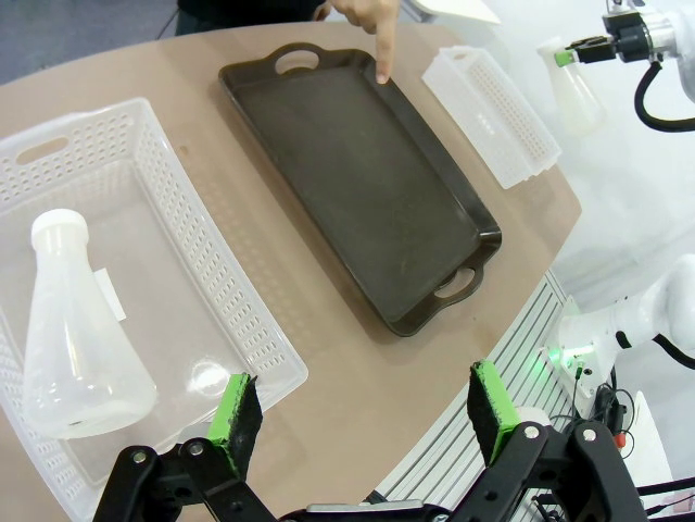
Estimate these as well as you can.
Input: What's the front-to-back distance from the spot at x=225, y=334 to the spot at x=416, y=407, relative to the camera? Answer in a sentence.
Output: The extra depth of the spot at x=416, y=407 over the spot at x=225, y=334 is 3.0 inches.
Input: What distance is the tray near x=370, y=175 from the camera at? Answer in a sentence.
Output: The camera sees the tray near x=370, y=175 at a depth of 20.0 inches.
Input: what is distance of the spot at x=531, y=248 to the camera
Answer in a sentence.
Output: From the viewpoint of this photo, the spot at x=531, y=248 is 26.0 inches away.
